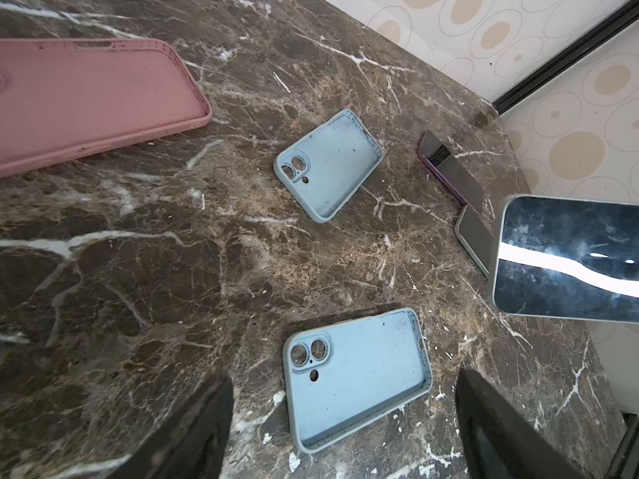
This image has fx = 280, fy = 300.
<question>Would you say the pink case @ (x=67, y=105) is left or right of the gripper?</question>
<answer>The pink case @ (x=67, y=105)? left.</answer>
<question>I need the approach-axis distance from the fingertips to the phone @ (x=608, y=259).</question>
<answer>Still 84 mm.</answer>
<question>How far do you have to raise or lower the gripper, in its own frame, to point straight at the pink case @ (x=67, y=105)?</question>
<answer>Move 72 mm up.</answer>
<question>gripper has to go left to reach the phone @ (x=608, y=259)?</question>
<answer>no</answer>
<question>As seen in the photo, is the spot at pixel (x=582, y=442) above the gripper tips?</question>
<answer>No.</answer>
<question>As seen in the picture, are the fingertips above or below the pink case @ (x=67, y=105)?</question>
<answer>In the picture, the fingertips are below the pink case @ (x=67, y=105).</answer>
